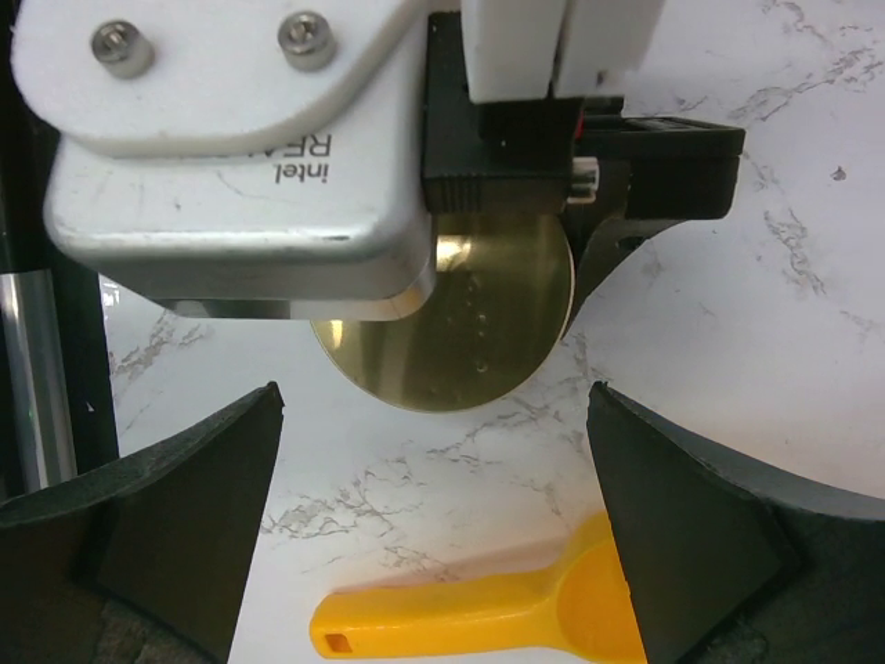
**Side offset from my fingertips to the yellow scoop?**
Best guess: 2.0 inches to the right.

